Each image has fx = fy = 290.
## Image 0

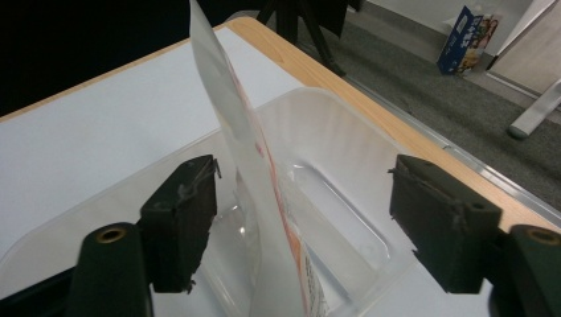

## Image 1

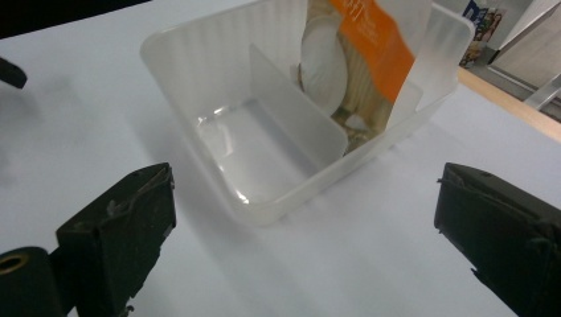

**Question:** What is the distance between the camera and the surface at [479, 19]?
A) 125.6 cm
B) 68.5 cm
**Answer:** A)

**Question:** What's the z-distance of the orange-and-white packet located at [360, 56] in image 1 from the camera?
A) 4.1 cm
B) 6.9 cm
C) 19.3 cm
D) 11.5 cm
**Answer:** C)

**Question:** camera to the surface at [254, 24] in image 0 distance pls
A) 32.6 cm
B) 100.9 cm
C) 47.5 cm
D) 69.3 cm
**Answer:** C)

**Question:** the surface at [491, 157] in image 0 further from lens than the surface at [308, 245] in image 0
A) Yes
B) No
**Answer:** A)

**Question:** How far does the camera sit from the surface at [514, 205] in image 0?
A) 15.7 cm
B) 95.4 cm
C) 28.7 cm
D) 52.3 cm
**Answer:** C)

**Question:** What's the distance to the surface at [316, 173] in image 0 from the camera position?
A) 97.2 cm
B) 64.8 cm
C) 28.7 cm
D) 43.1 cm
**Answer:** C)

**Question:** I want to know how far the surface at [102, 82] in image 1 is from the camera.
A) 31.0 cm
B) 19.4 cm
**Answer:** A)

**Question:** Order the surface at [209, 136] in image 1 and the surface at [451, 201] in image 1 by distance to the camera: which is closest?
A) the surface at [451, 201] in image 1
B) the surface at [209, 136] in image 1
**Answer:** A)

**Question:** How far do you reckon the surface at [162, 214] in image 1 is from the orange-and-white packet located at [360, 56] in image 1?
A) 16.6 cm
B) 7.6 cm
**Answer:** A)

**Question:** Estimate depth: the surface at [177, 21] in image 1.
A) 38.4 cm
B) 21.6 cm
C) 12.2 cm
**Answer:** A)

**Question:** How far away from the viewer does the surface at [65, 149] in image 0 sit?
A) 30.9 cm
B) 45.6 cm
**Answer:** A)

